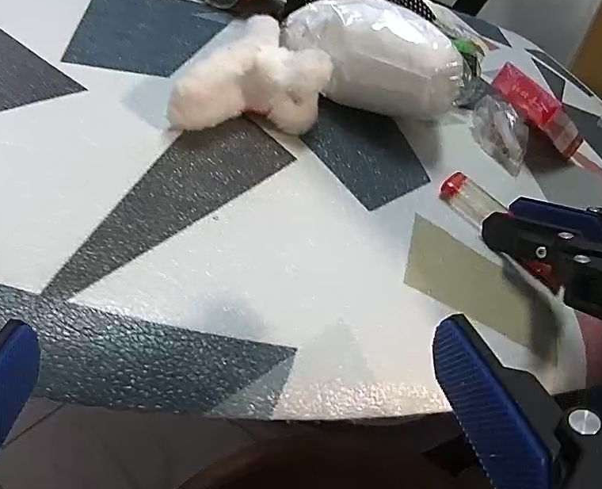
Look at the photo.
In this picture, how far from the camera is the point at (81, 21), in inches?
approx. 10.7 in
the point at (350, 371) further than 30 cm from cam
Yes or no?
no
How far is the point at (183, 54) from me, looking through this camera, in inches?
approx. 10.9 in
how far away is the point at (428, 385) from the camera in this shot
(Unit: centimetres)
approx. 17.3 cm
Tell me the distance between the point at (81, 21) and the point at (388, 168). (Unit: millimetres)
approx. 216 mm
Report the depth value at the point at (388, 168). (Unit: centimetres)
approx. 25.7 cm
